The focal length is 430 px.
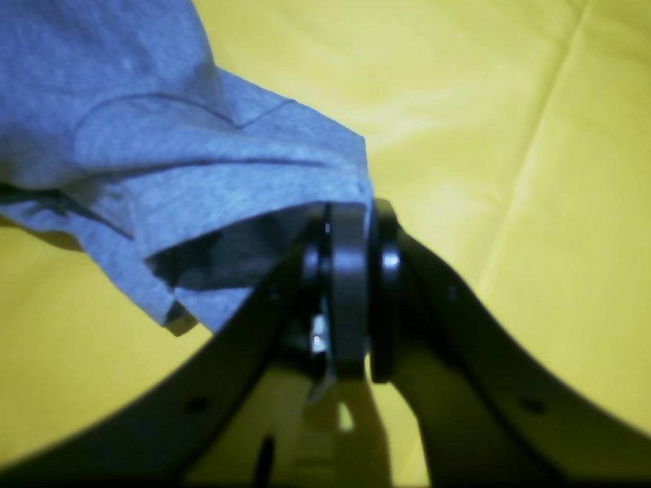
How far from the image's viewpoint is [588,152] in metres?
0.31

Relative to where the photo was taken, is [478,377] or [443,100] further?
[443,100]

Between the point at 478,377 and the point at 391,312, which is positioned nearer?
the point at 478,377

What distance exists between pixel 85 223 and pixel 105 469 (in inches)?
7.02

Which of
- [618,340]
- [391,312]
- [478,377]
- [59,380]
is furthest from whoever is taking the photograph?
[618,340]

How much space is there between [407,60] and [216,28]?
12.4 centimetres

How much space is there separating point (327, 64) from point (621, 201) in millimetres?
239

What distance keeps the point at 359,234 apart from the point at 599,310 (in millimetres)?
266

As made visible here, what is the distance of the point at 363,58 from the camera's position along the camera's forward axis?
0.934 feet

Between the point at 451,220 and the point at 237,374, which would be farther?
the point at 451,220

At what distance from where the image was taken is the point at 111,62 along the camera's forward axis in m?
0.16

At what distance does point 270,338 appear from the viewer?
73 mm

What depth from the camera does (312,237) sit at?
4.05 inches

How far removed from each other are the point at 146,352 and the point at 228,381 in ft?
0.57

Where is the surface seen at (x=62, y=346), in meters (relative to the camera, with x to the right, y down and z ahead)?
(-0.122, 0.048, 0.210)

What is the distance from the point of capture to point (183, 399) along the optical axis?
6.0cm

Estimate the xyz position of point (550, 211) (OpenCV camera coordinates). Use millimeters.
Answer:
(158, -23, 293)

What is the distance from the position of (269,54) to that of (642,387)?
33.2 cm

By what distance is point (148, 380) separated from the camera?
0.705ft

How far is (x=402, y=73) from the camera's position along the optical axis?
0.949 ft

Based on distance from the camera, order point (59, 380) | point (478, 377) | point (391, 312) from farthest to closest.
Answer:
point (59, 380), point (391, 312), point (478, 377)

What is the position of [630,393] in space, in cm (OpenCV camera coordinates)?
(20.8, 10.2, 27.8)

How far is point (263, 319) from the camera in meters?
0.08
